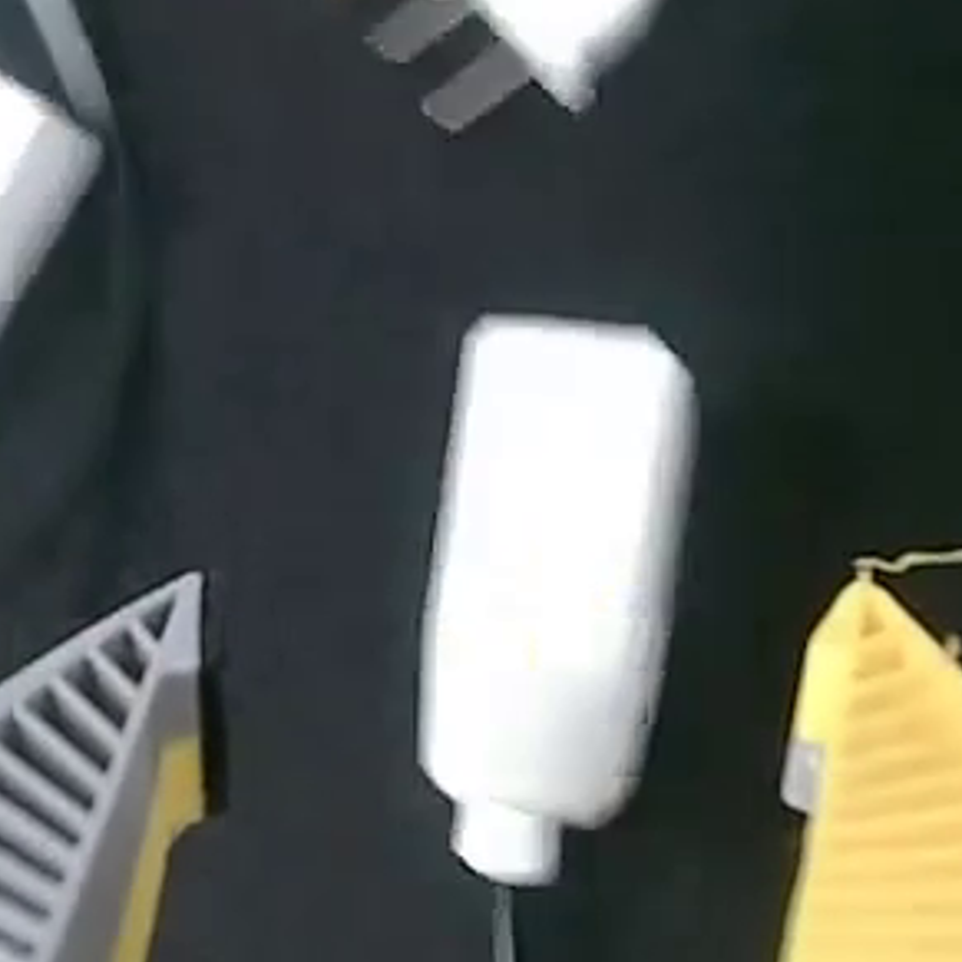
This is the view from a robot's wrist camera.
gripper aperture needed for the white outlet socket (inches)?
1.1 inches
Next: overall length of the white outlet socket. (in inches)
2.5 inches
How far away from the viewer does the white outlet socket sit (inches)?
6.6 inches
